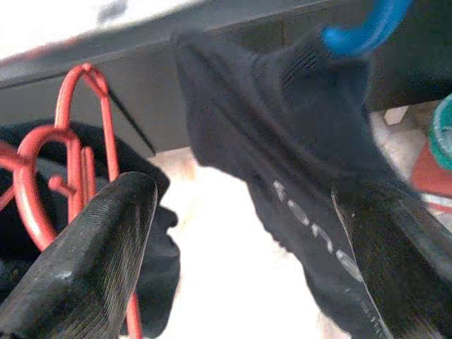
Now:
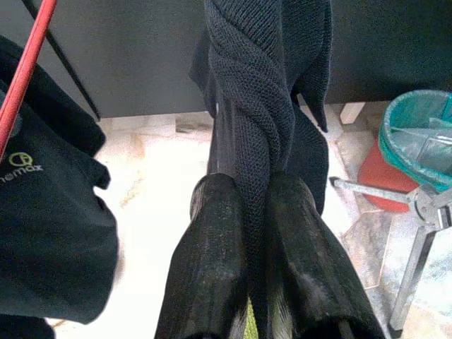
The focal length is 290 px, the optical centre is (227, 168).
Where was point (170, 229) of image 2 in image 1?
[227, 246]
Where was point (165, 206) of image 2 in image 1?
[220, 225]
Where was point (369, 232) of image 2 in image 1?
hidden
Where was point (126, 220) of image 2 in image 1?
[187, 241]
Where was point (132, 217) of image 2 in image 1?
[192, 237]
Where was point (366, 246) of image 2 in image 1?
hidden
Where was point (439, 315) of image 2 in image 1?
out of view
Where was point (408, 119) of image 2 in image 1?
out of view
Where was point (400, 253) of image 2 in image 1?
out of view
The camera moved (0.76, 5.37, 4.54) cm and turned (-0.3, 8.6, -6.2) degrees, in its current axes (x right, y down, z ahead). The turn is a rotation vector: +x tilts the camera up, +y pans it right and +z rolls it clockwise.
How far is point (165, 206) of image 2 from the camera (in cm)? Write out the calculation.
In image 1: (220, 225)
Lens distortion: small
With the camera's turn undone = (220, 225) rotated by (0.3, -8.6, 6.2) degrees = (170, 221)
Parallax in y = 221 − 206 = 15 px
Pixels from centre = 221 − 168 = 53 px
Depth = (focal length × move down − pixels from centre × move ahead) ÷ parallax = (290 × 5.37 − 53 × 4.54) ÷ 15 = (1557.3 − 240.62) ÷ 15 = 1316.68 ÷ 15 = 87.8 cm
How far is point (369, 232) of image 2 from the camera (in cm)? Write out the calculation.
In image 1: hidden, so can't triangulate
Depth by eye ≈ 82.9 cm
